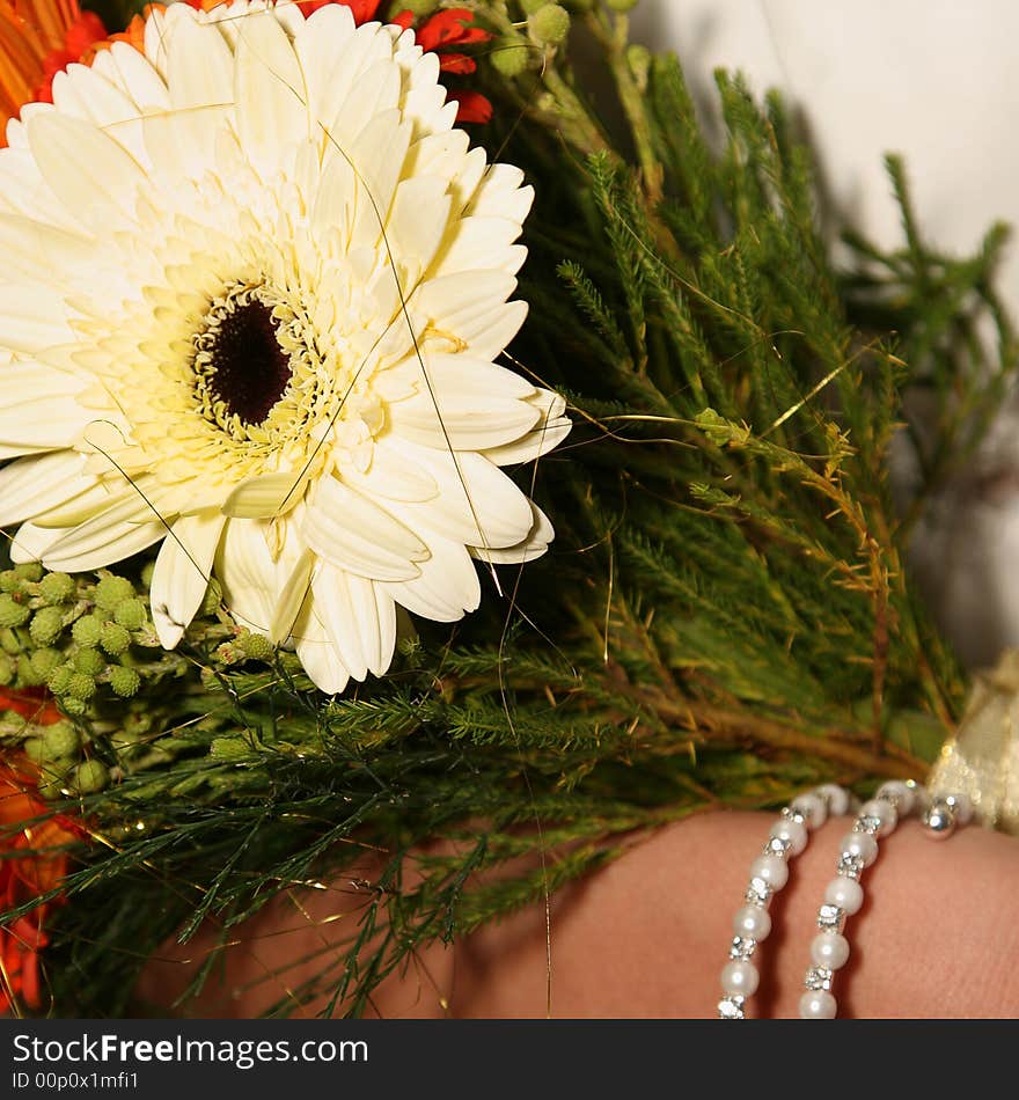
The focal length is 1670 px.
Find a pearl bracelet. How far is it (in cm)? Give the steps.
Position in the image: (850, 878)
Edge pixels: (799, 1012), (917, 785)
Size in the image = √((917 − 799)² + (1012 − 785)²) = 256 px
Actual size ≈ 4.8 cm
Depth = focal length × actual size / size in the image = 1670 × 4.8 / 256 = 31.3 cm
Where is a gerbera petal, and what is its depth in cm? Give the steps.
Position in the image: (466, 408)
Edge pixels: (390, 413), (533, 405)
Size in the image = √((533 − 390)² + (413 − 405)²) = 143 px
Actual size ≈ 2.2 cm
Depth = focal length × actual size / size in the image = 1670 × 2.2 / 143 = 25.7 cm
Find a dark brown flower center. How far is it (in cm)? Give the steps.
Position in the image: (246, 361)
Edge pixels: (242, 301), (250, 423)
Size in the image = √((250 − 242)² + (423 − 301)²) = 122 px
Actual size ≈ 2.1 cm
Depth = focal length × actual size / size in the image = 1670 × 2.1 / 122 = 28.7 cm
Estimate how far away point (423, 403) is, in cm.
26.2
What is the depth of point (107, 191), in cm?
27.3
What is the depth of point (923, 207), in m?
0.379
